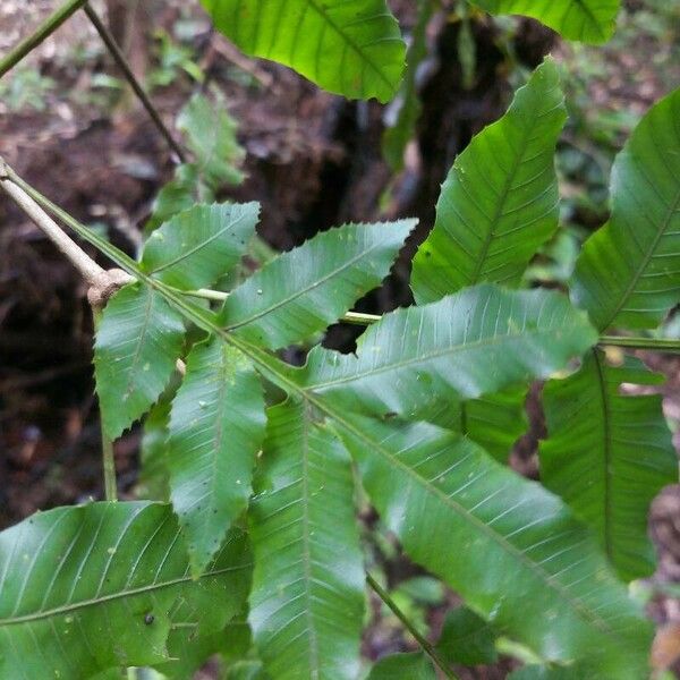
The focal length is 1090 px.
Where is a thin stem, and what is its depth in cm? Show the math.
Pixel: (411, 628)
Endpoints: (366, 575), (455, 679)
Span in the image = sqrt((455 - 366)^2 + (679 - 575)^2) = 137 px
Physical span ≈ 5.6 cm
Distance from the camera = focal length * physical span / span in the image = 1090 * 5.6 / 137 = 44.6 cm
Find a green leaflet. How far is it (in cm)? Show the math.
Pixel: (499, 544)
Endpoints: (347, 417), (646, 666)
Span in the image = sqrt((646 - 347)^2 + (666 - 417)^2) = 389 px
Physical span ≈ 13.3 cm
Distance from the camera = focal length * physical span / span in the image = 1090 * 13.3 / 389 = 37.3 cm
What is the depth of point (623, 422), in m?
0.44
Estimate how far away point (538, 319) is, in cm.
38.1
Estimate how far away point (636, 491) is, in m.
0.44
